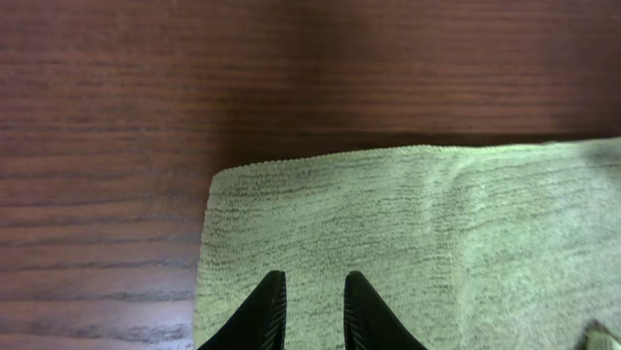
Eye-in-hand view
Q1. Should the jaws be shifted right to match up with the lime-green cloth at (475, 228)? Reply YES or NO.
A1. YES.

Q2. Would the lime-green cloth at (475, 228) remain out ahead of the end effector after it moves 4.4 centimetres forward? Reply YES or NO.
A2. YES.

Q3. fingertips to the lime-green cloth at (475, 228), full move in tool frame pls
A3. 9.8 centimetres to the right, 3.8 centimetres down, 8.3 centimetres forward.

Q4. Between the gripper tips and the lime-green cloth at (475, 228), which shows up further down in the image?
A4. The gripper tips.

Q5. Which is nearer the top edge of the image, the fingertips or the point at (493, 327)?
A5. The fingertips.

